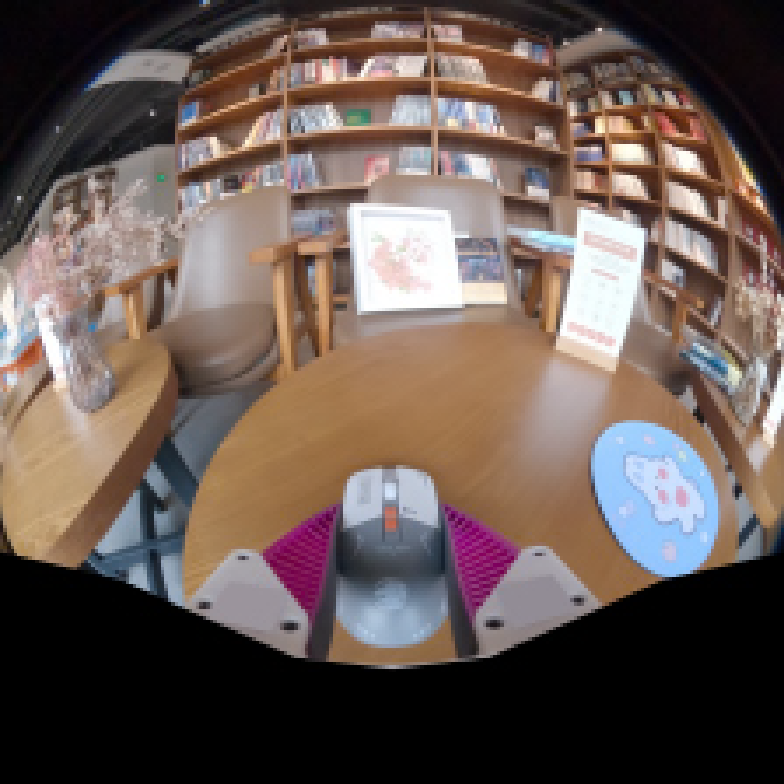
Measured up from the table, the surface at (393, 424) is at 0.0 centimeters.
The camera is 19.0 centimeters above the table.
